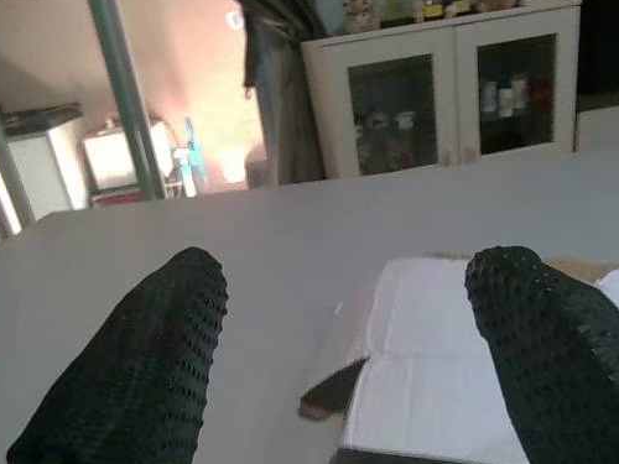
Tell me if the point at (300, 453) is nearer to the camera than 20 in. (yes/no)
yes

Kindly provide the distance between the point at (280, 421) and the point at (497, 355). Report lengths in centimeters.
Around 18.6 cm, point to point.

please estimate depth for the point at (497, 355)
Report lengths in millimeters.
That's 90 mm.

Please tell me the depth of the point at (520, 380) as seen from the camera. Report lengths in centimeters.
8.1 cm from the camera.

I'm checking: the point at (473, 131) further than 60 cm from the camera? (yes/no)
yes

